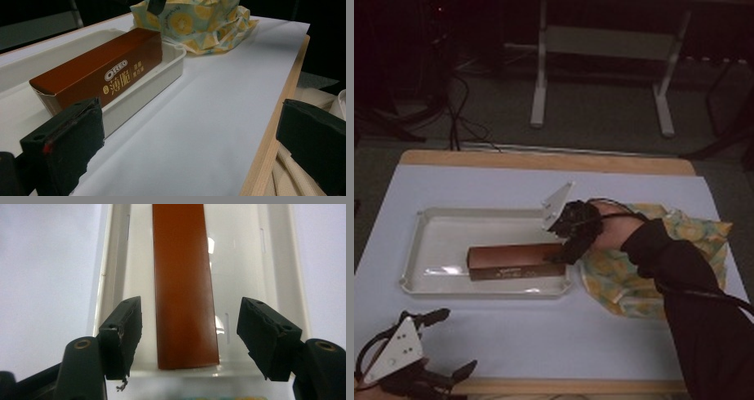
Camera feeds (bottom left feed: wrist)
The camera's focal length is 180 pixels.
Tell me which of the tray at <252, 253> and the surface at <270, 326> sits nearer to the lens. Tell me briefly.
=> Should be the surface at <270, 326>.
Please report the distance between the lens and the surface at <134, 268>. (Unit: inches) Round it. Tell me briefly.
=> Roughly 8 inches from the viewpoint.
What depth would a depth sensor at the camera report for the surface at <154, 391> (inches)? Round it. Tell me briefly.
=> Roughly 7 inches from the viewpoint.
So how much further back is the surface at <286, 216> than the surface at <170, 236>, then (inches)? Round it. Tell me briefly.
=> Just about 2 inches.
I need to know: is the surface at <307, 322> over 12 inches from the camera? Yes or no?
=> no
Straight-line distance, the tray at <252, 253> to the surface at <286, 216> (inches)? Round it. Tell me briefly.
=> Straight line: 2 inches.
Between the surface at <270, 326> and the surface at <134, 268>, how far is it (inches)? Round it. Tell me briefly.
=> It's about 6 inches.
